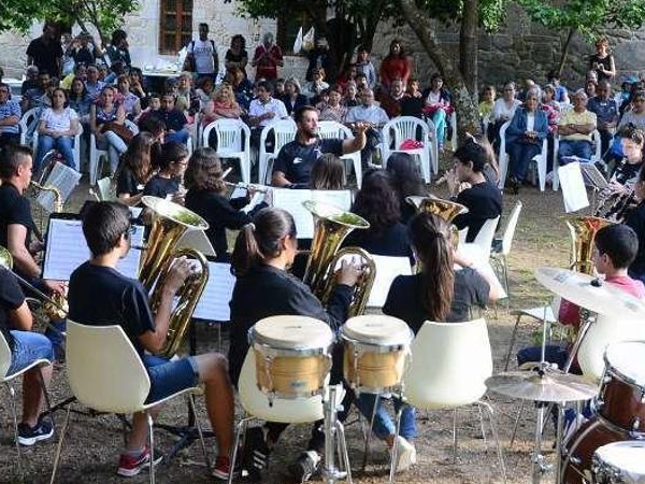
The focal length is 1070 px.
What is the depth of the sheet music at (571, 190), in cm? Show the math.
Edges: (567, 163), (578, 211)
True size ~ 36.2 cm
Size in pixels = sqrt((578 - 567)**2 + (211 - 163)**2) = 49 px
Distance = focal length * true size / size in pixels = 1070 * 36.2 / 49 = 790.5 cm
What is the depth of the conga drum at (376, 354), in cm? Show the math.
Edges: (376, 314), (376, 394)
True size ~ 30.2 cm
Size in pixels = 394 - 314 = 80 px
Distance = focal length * true size / size in pixels = 1070 * 30.2 / 80 = 403.9 cm
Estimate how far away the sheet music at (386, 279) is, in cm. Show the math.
Edges: (381, 255), (381, 307)
True size ~ 27.0 cm
Size in pixels = 307 - 255 = 52 px
Distance = focal length * true size / size in pixels = 1070 * 27.0 / 52 = 555.6 cm
